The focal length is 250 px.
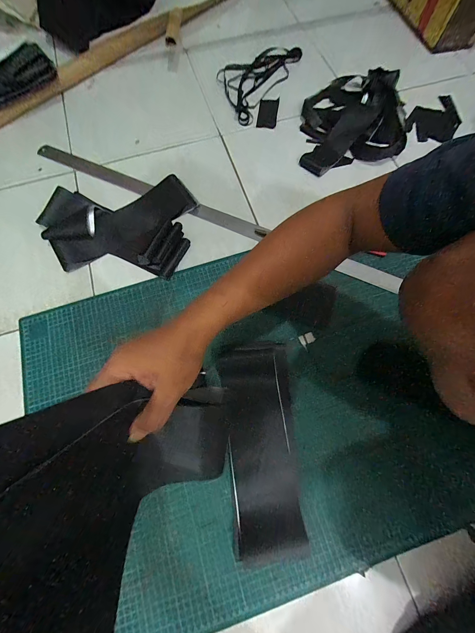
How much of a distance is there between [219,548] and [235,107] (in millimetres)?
990

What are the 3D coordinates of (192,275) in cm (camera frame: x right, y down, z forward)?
(-9.9, -9.0, 55.8)

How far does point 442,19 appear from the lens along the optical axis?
0.619m

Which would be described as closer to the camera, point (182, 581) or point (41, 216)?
point (182, 581)

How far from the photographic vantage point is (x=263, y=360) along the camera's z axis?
0.497 m

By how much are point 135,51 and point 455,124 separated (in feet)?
2.995

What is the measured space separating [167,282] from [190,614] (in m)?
0.562

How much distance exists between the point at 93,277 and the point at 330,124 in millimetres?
724

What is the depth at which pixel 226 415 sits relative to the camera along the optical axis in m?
0.480

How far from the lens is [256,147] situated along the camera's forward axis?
2.308 ft

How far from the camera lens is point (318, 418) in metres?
0.474

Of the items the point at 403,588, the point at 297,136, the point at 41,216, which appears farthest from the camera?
the point at 297,136

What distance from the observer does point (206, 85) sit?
71.9cm

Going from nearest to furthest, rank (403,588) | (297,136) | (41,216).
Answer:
(403,588), (41,216), (297,136)

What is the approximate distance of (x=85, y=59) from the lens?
75.2cm

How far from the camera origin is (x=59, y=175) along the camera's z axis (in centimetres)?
64.0

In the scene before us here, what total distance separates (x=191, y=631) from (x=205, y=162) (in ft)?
2.942

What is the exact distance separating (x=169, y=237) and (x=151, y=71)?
574 mm

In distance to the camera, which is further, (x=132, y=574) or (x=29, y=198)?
(x=29, y=198)

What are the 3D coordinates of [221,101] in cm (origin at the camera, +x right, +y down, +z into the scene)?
(-4.5, -59.7, 70.2)

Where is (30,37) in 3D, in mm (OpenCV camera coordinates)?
(-637, -859, 780)

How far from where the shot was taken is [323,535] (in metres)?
0.418

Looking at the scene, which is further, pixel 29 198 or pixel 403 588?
pixel 29 198
